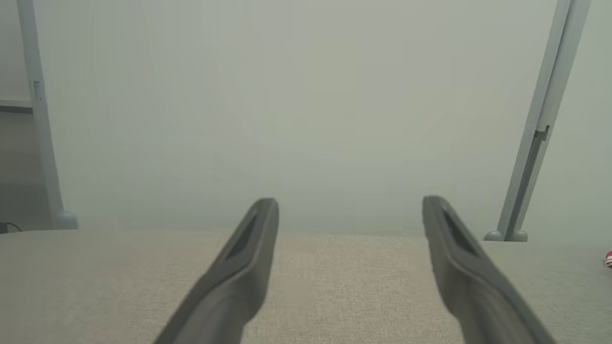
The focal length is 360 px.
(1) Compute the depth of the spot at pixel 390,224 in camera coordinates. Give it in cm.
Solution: 81.6
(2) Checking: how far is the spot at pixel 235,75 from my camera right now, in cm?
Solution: 72.0
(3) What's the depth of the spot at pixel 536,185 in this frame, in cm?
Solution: 80.2
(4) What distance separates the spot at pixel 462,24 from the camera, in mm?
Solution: 688
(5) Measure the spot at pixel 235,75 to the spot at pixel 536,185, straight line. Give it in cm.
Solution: 71.9
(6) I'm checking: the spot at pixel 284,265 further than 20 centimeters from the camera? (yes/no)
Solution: Yes.
